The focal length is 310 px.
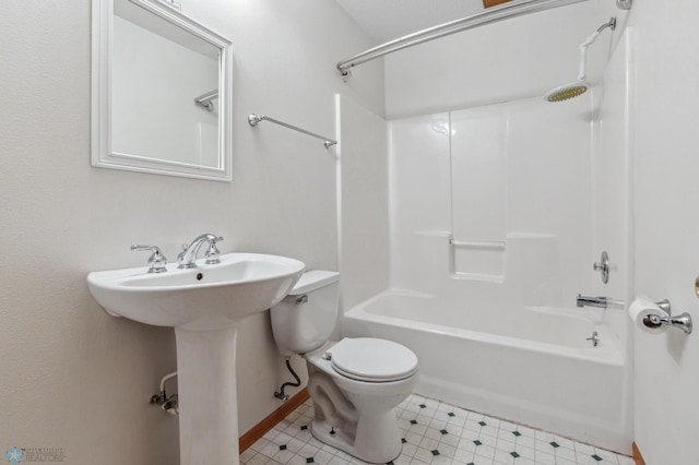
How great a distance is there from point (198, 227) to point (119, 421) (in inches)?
26.6

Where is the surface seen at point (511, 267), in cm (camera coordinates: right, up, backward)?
(115, -25, -219)

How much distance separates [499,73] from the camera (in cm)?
224

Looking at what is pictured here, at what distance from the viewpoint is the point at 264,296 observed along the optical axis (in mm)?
842

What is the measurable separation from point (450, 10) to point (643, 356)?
86.5 inches

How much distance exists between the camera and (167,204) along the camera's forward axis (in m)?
1.11

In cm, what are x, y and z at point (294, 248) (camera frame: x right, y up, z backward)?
(-30, -9, -168)

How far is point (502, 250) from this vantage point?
2250 mm

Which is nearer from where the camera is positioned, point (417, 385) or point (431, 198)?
point (417, 385)

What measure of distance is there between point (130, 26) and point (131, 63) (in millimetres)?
118

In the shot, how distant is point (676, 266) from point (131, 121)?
5.60 ft

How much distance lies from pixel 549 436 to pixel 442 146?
1925 mm

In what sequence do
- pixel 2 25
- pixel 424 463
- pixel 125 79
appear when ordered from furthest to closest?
pixel 424 463, pixel 125 79, pixel 2 25

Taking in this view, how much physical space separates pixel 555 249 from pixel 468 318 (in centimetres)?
77

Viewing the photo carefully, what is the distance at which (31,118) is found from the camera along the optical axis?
80 centimetres

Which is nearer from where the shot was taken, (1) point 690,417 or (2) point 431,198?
(1) point 690,417

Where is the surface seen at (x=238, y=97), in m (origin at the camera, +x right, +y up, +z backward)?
(-0.49, 0.60, -1.36)

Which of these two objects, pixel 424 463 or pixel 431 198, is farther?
pixel 431 198

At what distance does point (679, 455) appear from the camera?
0.86 m

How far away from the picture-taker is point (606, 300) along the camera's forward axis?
1.37 meters

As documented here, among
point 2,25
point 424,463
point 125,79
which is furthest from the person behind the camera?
point 424,463

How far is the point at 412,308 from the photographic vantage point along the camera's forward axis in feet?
8.18

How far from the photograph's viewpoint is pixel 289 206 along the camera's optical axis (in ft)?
5.44
